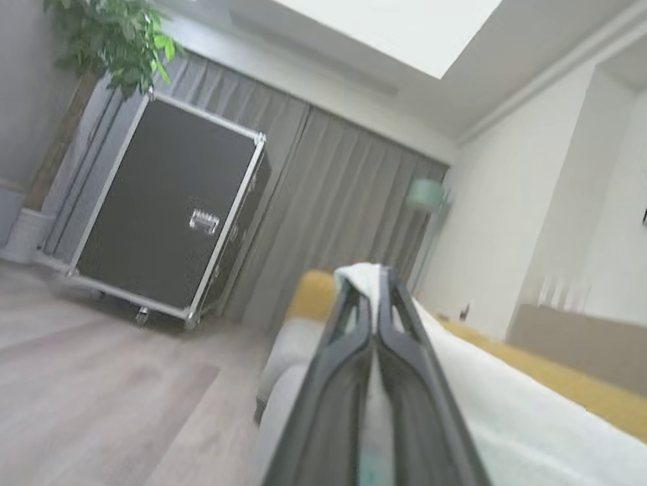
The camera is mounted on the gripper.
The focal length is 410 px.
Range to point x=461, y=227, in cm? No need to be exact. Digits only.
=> 289
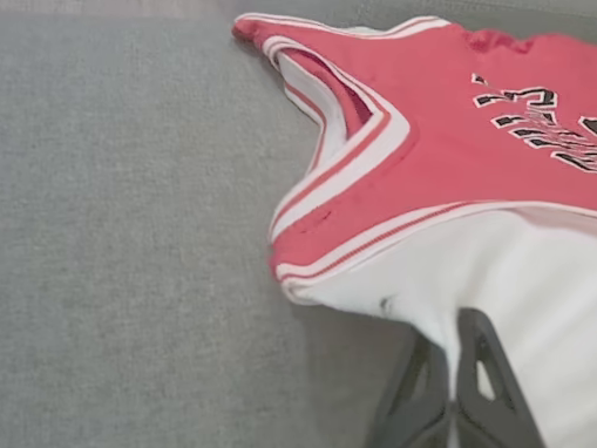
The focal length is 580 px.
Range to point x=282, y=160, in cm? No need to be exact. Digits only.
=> 29
